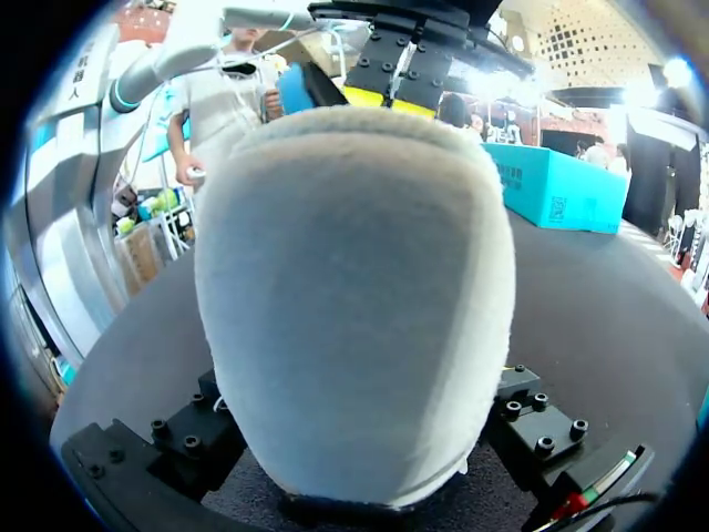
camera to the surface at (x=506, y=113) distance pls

321.8 cm

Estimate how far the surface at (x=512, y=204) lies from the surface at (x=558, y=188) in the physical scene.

12.5 cm

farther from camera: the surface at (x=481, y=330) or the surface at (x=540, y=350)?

the surface at (x=540, y=350)

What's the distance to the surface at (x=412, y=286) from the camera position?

3.7 cm

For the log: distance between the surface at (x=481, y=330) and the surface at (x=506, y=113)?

522.1 cm

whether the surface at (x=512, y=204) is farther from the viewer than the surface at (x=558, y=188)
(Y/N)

Y

